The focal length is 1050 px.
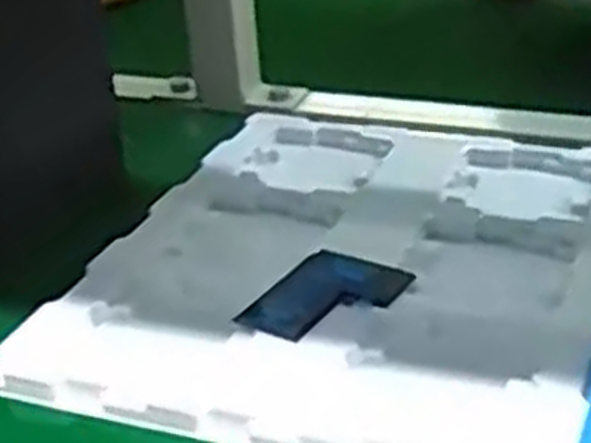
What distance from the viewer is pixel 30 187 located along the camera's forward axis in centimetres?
73.5

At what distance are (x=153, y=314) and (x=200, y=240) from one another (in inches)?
2.94

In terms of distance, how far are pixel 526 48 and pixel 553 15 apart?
0.138ft

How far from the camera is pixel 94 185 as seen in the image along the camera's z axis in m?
0.77

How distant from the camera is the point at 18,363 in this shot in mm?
524

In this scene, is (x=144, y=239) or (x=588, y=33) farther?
(x=588, y=33)

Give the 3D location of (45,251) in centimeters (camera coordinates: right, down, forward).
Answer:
(-18.1, 2.1, 77.8)

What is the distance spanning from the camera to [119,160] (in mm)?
760

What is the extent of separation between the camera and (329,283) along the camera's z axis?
0.55 metres

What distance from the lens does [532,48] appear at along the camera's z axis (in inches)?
40.63

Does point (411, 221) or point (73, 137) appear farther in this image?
point (73, 137)

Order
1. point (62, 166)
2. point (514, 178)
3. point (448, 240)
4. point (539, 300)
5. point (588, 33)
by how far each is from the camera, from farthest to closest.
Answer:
1. point (588, 33)
2. point (62, 166)
3. point (514, 178)
4. point (448, 240)
5. point (539, 300)

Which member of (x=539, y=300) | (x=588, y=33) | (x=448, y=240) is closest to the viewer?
(x=539, y=300)

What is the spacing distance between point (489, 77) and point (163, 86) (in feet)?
1.17

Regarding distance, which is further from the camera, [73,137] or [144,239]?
[73,137]

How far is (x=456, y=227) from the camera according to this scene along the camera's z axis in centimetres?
61.8

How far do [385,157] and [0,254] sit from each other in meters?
0.28

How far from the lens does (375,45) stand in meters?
1.06

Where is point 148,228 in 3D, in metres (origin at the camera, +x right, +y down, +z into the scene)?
(-0.086, 0.004, 0.629)

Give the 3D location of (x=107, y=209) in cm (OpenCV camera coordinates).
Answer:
(-13.8, -0.9, 78.5)

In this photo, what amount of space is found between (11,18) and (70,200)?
0.18 m

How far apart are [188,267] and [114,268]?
0.04m

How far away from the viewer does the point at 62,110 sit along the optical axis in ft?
2.30
